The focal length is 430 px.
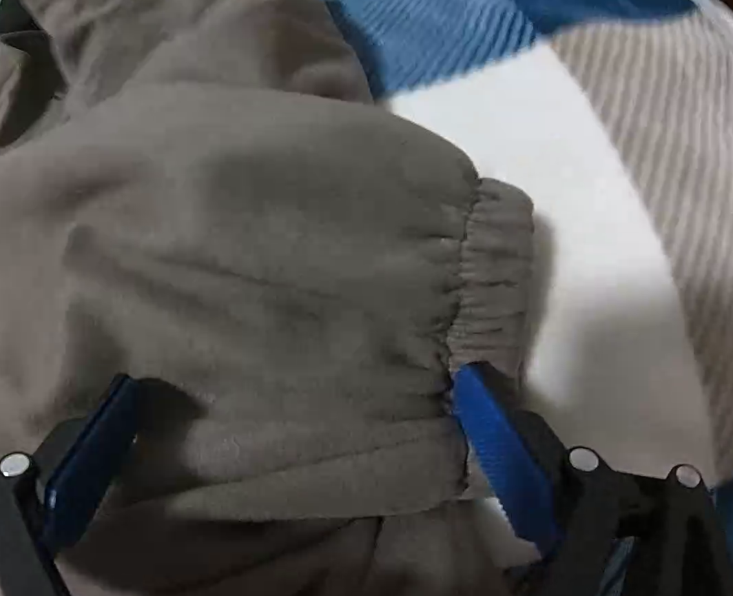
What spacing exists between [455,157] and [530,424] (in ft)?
0.236

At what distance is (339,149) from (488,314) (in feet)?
0.189

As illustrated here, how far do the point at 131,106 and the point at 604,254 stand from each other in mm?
158

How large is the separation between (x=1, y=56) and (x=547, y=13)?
0.341 meters

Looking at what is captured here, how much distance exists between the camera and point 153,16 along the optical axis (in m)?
0.147

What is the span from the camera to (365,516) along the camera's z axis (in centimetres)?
9.4

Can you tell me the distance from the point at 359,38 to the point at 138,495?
18.8 centimetres

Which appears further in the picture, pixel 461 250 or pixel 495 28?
pixel 495 28

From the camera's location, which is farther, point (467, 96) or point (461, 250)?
point (467, 96)

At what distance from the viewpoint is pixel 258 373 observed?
0.098 metres

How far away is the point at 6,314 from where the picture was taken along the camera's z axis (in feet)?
0.328

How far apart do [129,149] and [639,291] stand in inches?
5.97

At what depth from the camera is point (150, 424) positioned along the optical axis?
94mm

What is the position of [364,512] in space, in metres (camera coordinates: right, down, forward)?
(0.001, 0.051, 0.091)

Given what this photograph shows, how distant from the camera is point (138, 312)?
10.0cm

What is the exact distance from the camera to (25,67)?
187mm

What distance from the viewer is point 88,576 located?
2.84 inches

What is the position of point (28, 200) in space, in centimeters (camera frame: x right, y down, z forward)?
(-11.3, -3.1, 10.6)

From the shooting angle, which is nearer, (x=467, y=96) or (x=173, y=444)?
(x=173, y=444)

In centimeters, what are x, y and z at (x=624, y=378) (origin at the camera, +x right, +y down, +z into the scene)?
(6.6, 2.1, 9.1)

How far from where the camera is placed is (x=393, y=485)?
0.303ft
